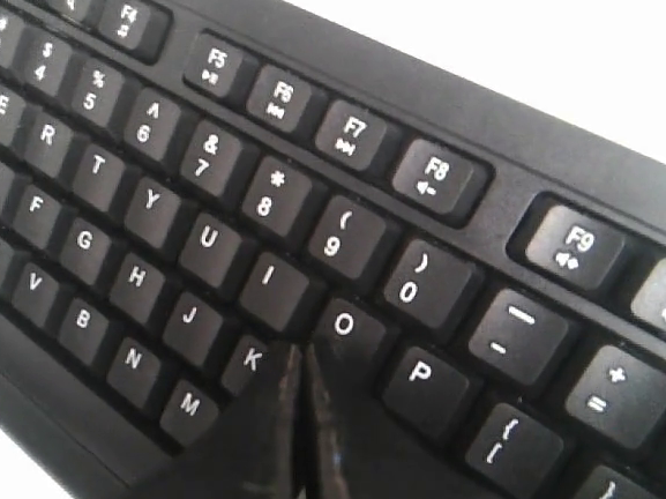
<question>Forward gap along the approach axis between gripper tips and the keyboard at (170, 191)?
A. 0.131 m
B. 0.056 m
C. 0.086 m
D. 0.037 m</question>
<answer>D</answer>
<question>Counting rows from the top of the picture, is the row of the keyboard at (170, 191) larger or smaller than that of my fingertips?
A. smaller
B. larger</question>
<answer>A</answer>
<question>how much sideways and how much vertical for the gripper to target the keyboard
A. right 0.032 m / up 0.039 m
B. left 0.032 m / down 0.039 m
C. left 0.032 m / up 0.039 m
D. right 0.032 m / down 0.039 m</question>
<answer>C</answer>
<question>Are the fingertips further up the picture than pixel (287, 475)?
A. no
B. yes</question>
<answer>B</answer>
